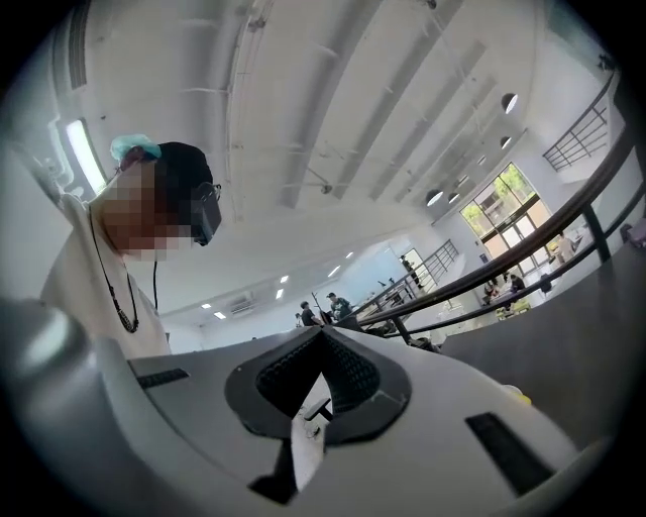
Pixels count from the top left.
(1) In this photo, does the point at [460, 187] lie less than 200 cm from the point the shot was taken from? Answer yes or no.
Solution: No.
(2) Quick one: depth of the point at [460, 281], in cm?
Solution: 63.0 cm.
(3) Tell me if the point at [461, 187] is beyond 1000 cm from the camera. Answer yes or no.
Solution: No.
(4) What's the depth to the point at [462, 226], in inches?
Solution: 184.6 in.
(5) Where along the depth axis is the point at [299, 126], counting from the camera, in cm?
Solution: 173.6 cm.
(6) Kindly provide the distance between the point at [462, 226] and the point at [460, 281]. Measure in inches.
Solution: 248.0 in.
